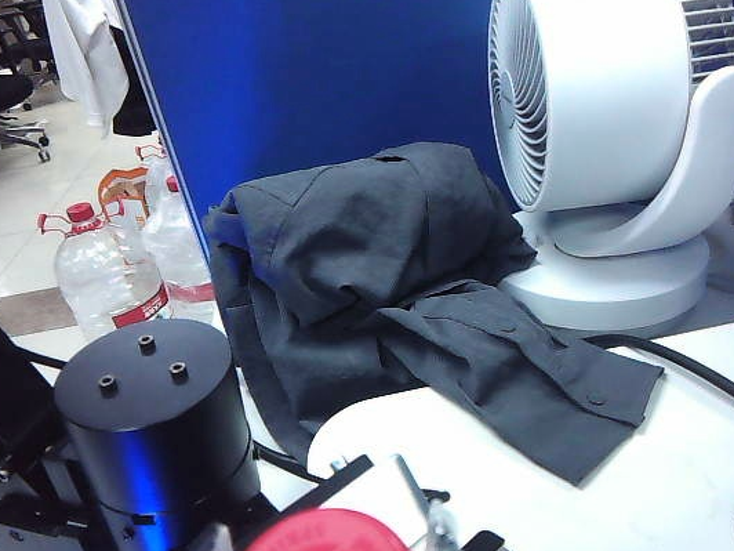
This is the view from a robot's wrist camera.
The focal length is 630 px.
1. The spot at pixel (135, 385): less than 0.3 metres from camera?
Yes.
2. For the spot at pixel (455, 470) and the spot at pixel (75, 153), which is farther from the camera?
The spot at pixel (75, 153).
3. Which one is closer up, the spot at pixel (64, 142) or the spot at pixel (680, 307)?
The spot at pixel (680, 307).
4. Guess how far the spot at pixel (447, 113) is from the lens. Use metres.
~0.637 metres.
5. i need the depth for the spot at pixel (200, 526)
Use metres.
~0.227 metres.
